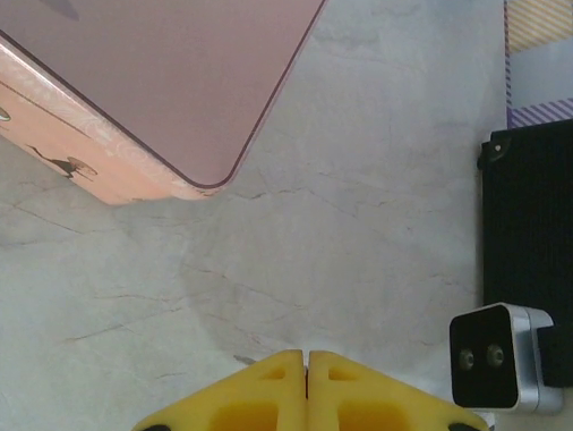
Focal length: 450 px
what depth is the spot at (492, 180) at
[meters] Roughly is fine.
0.50 m or so.

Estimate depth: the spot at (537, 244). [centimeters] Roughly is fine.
It's 46 cm away.

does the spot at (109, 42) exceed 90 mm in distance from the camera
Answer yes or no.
Yes.

